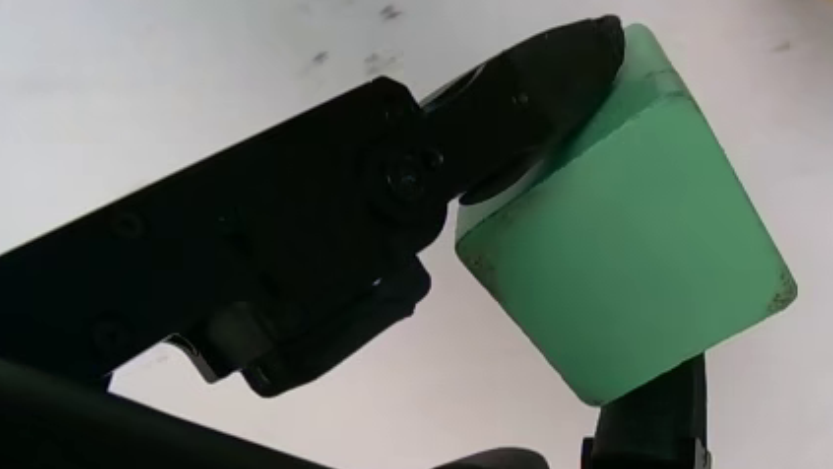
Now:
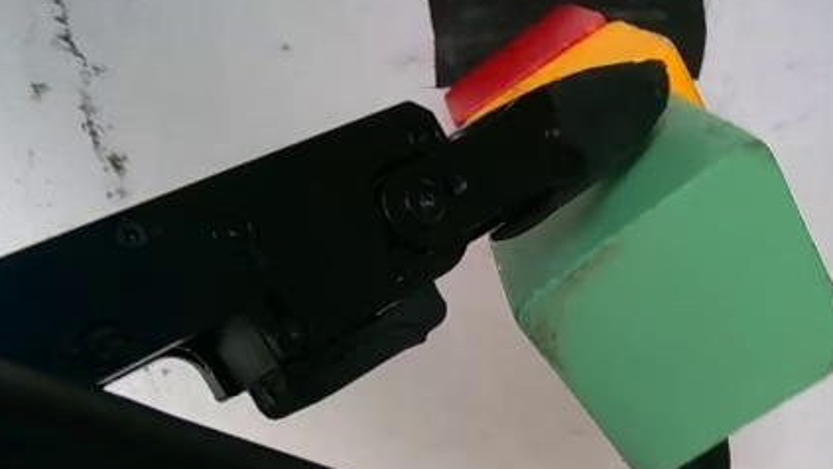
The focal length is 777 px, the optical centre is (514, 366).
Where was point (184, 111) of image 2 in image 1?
out of view
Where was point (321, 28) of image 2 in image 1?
out of view
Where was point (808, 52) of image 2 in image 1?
out of view
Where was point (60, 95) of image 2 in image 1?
out of view
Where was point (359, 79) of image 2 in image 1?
out of view
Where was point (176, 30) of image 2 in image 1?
out of view
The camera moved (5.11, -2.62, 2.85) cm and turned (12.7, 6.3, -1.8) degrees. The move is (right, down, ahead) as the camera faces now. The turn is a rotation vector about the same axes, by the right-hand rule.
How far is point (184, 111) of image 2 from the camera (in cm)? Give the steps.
In image 1: out of view, so can't triangulate
Estimated depth ~ 23.8 cm
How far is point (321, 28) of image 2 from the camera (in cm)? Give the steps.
In image 1: out of view, so can't triangulate
Estimated depth ~ 23.2 cm
